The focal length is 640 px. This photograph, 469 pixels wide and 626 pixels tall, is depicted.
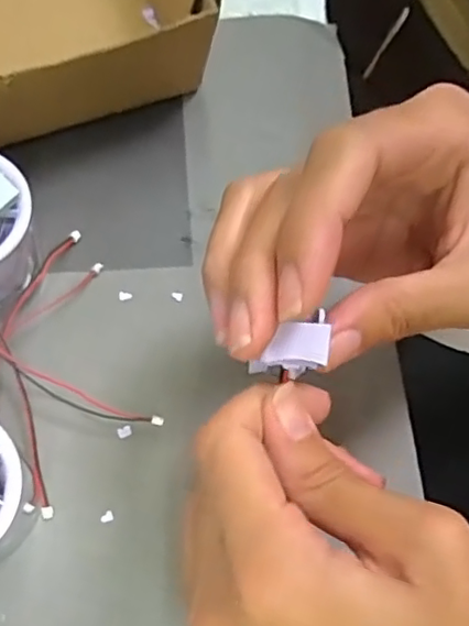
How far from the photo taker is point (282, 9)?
0.37m

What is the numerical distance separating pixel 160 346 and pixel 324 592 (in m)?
0.16

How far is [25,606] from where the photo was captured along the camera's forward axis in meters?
0.24

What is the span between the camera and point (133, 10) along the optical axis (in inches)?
14.27

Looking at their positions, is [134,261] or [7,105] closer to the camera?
[7,105]

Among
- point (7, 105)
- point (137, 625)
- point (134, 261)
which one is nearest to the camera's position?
point (137, 625)

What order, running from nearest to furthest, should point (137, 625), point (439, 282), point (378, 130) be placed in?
point (378, 130) → point (439, 282) → point (137, 625)

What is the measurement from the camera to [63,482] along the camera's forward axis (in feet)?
0.85

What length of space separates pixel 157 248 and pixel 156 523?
129mm

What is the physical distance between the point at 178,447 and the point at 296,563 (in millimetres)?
132

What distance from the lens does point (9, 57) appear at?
1.127ft

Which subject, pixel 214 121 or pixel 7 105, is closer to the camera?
pixel 7 105

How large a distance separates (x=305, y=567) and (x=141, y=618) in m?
0.13

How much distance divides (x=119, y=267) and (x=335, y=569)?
0.632ft

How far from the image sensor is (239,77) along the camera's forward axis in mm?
356

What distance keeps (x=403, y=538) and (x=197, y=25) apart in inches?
8.98

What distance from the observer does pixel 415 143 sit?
18.5cm

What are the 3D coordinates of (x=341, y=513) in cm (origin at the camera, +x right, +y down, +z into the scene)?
(2.7, 5.3, 17.1)

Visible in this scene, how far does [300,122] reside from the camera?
1.156 feet

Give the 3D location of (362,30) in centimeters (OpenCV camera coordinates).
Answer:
(16.7, -39.4, 101.4)

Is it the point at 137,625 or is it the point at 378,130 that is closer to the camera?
the point at 378,130

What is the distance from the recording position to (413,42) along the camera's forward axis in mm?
1027

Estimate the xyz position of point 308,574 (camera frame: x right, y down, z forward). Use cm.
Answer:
(1.5, 5.9, 14.2)
